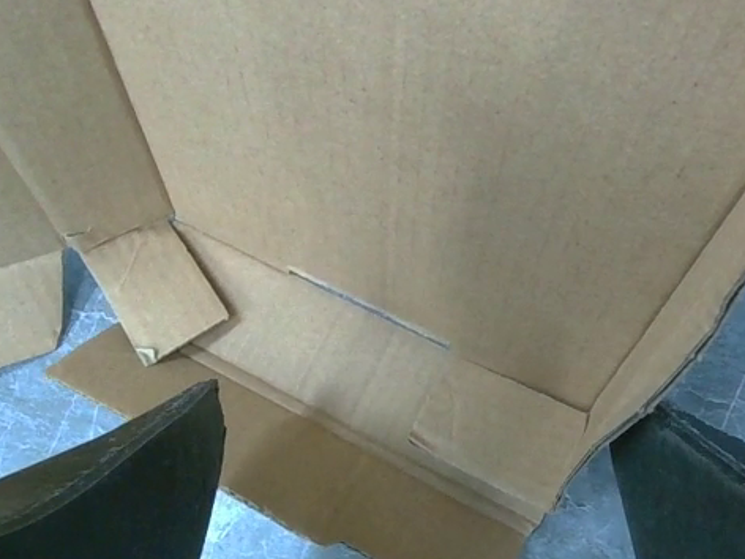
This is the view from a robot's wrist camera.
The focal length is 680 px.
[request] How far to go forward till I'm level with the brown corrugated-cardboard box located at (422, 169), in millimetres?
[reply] 15
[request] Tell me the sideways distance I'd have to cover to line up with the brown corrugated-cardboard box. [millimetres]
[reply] right 2
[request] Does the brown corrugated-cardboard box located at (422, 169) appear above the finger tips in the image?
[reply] yes
